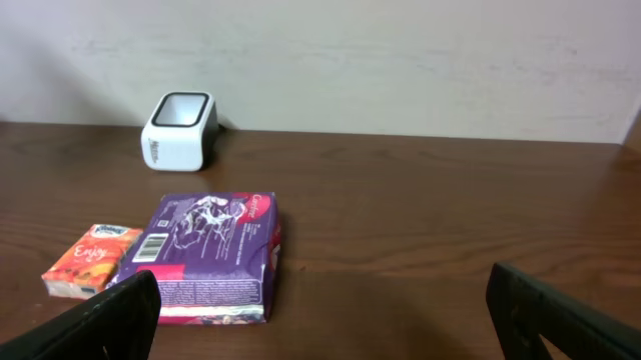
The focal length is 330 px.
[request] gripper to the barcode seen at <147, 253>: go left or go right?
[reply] Left
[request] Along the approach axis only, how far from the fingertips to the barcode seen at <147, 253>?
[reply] Roughly 13.7 centimetres
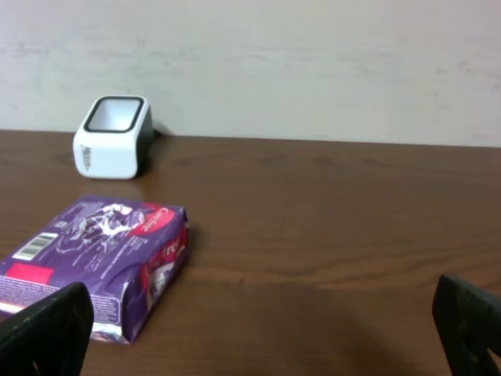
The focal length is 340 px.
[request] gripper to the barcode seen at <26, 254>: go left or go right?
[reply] Left
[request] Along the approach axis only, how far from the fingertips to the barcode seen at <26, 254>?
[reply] Roughly 14.5 centimetres
